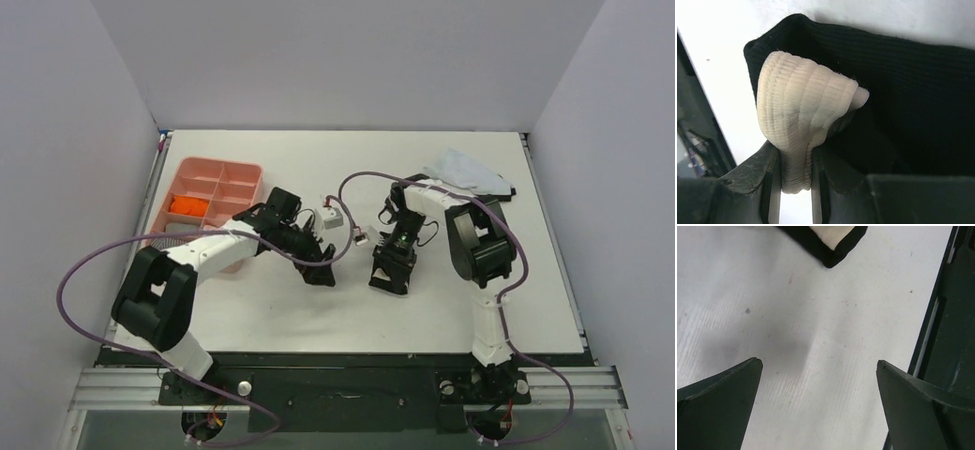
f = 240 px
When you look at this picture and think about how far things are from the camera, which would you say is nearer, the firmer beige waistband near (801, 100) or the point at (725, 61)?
The firmer beige waistband near (801, 100)

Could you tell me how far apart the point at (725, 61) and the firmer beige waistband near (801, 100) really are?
About 120 millimetres

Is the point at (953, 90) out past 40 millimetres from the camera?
Yes

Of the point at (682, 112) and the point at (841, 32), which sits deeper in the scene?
The point at (682, 112)

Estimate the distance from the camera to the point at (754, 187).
About 67 millimetres

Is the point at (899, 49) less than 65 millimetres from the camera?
No

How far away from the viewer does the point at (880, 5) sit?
About 93 millimetres

